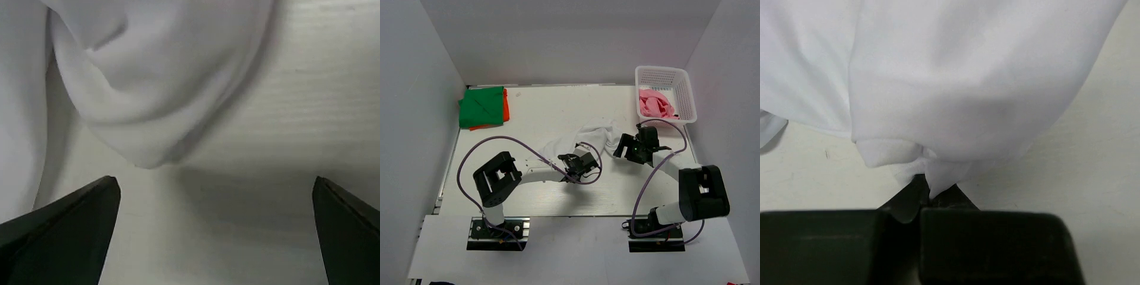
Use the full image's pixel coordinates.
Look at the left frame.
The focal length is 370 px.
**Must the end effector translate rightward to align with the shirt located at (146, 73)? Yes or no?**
no

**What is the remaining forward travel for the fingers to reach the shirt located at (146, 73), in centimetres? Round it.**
2 cm

